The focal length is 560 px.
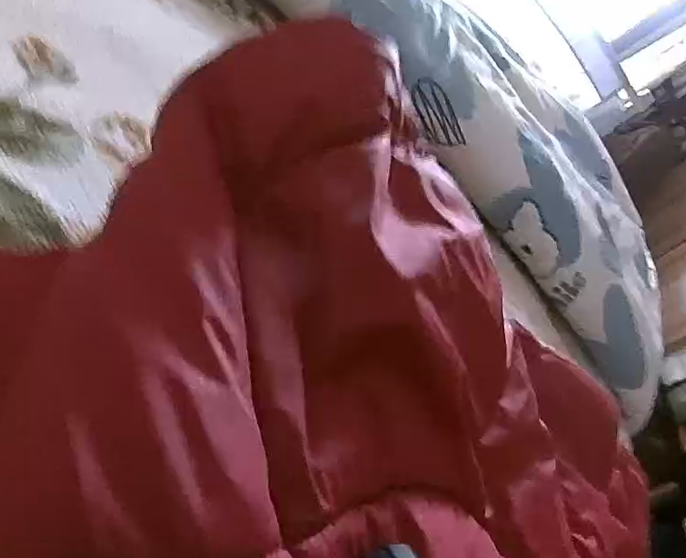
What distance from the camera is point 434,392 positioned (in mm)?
143

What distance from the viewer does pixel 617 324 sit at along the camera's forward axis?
3.281ft

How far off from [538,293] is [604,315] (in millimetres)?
176

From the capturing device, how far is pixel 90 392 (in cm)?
8.2

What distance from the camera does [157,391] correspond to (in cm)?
8.6

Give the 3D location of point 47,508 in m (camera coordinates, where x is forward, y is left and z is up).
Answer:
(0.068, 0.042, -0.033)

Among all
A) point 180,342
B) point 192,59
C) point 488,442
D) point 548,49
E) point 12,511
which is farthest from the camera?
point 548,49

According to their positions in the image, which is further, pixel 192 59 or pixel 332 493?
pixel 192 59

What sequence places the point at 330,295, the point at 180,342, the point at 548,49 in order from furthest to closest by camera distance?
the point at 548,49
the point at 330,295
the point at 180,342

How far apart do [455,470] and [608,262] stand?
949 mm

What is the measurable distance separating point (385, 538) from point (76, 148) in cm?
21.4

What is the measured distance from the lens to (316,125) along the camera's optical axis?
15.4 centimetres

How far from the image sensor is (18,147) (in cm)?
20.7

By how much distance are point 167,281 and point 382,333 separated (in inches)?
2.09

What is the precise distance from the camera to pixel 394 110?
0.18 metres

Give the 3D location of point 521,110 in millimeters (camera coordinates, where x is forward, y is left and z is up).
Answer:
(831, -292, 268)

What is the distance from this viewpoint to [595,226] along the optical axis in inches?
37.07

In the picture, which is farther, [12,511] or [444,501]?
[444,501]

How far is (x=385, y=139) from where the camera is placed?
168mm

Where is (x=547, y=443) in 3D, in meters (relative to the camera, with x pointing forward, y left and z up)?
(0.198, -0.081, -0.056)

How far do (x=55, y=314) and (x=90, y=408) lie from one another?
25 millimetres

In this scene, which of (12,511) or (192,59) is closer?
(12,511)

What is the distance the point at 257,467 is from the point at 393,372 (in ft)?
0.17
